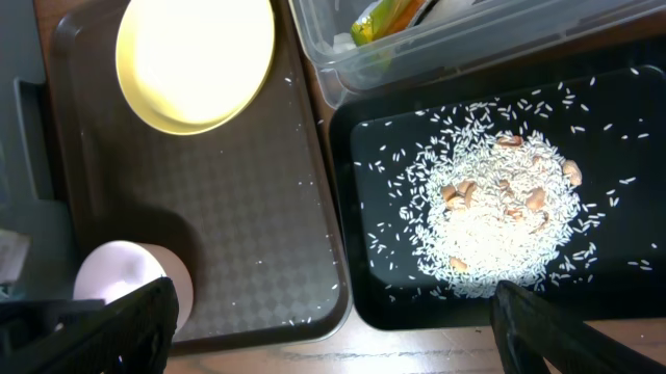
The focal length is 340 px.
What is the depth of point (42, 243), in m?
0.365
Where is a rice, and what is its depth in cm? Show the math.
Location: (469, 239)
Edge pixels: (482, 296), (514, 136)
Apparent size = sqrt((514 - 482)^2 + (296 - 136)^2) = 163 px
Actual size: about 13.6 cm
Depth = focal length * actual size / apparent size = 340 * 13.6 / 163 = 28.4 cm
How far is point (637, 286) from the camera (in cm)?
25.5
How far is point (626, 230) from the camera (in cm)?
25.7
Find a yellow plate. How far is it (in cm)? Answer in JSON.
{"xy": [196, 62], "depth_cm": 35.7}
